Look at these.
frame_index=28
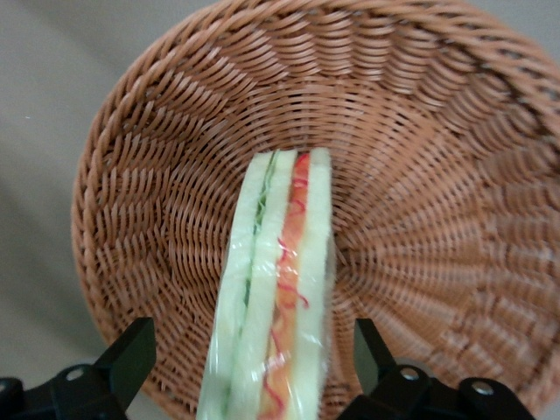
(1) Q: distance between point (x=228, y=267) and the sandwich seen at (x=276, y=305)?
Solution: around 3.1 cm
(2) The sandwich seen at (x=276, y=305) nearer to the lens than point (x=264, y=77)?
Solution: yes
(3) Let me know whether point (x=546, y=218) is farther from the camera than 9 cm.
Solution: yes
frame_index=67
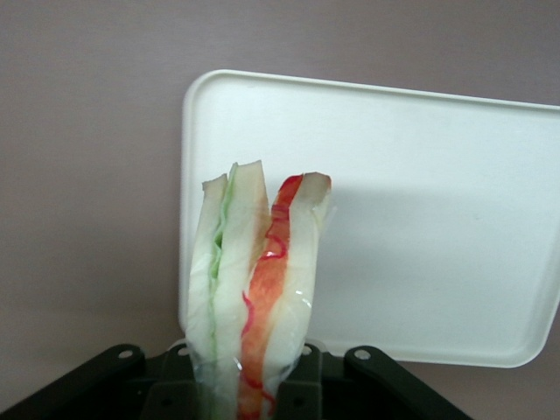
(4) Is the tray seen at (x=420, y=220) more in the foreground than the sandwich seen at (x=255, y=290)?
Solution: no
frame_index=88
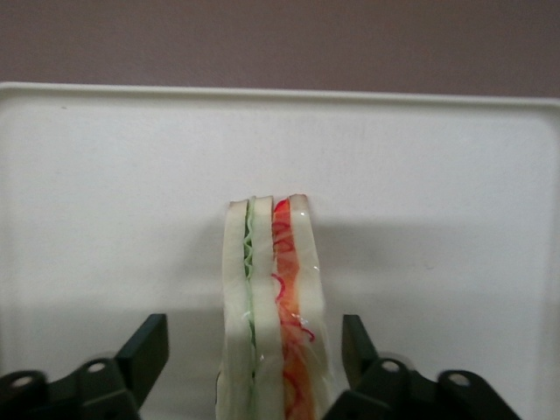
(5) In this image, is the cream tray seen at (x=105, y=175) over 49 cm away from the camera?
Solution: no
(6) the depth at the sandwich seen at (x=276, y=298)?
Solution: around 16.2 cm
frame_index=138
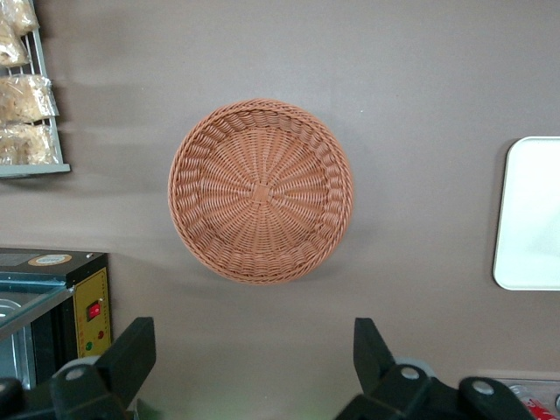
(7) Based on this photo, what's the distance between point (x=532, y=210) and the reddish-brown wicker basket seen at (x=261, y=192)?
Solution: around 46.2 cm
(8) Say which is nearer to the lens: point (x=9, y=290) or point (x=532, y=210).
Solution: point (x=9, y=290)
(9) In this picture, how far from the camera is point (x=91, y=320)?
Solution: around 56.6 cm
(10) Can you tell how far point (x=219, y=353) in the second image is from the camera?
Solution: around 10.0 cm
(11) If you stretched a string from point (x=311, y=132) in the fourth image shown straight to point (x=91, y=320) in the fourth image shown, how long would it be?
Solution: around 47.9 cm
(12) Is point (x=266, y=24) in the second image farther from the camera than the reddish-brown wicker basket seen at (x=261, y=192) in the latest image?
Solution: no
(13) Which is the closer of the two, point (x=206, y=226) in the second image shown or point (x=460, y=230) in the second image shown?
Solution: point (x=206, y=226) in the second image shown
